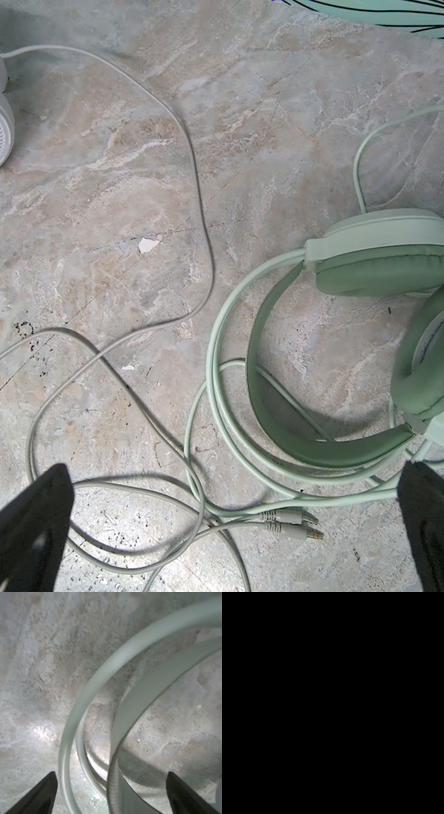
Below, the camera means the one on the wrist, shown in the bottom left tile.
camera-to-point at (206, 759) distance = 13.1 centimeters.
the point at (76, 678) distance from viewpoint = 9.4 centimeters.
the point at (13, 784) depth beyond the point at (108, 609) = 3.3 centimeters.
estimated 3D distance, the point at (13, 784) to the point at (206, 759) = 19.6 centimeters.
the point at (52, 782) range from camera = 8.3 centimeters.
the point at (84, 649) depth (from camera) = 8.9 centimeters.
the point at (52, 782) distance from the point at (76, 678) = 7.0 centimeters.
depth of the point at (218, 652) = 9.9 centimeters.
